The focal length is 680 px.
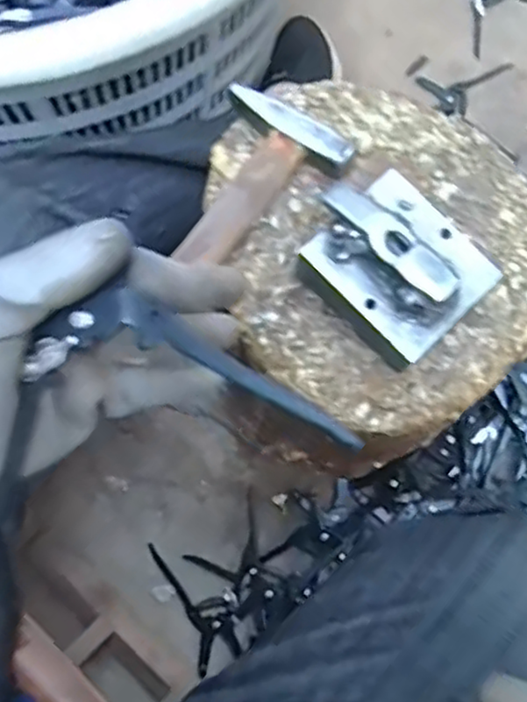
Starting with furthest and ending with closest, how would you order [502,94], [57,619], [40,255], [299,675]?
[502,94] > [57,619] > [299,675] > [40,255]

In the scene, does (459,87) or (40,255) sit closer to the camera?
(40,255)

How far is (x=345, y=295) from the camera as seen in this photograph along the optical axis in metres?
0.396

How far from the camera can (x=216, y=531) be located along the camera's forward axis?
2.334ft

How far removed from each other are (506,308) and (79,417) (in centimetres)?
28.4

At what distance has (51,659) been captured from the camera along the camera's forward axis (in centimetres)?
45.6

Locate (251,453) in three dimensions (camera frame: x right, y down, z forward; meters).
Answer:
(-0.013, 0.110, 0.732)

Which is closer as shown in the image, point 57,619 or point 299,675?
point 299,675

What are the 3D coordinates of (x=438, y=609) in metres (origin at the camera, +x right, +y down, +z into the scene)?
(0.081, 0.119, 0.311)

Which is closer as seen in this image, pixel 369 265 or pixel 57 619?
pixel 369 265

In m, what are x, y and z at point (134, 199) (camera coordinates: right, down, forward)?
(-0.104, -0.123, 0.558)

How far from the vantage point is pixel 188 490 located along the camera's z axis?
0.719 m

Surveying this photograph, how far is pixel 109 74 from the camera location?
522 millimetres

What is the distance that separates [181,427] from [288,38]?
0.478 meters

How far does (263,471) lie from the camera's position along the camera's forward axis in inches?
28.16

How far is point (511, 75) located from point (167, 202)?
1.794ft

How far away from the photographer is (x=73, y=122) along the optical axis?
571mm

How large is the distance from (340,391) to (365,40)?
2.083ft

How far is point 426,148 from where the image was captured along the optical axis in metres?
0.465

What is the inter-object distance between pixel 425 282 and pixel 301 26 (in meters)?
0.567

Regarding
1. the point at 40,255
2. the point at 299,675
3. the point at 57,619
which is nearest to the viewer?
the point at 40,255

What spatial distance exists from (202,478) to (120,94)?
14.98 inches

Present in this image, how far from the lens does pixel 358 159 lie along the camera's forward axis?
0.460 m
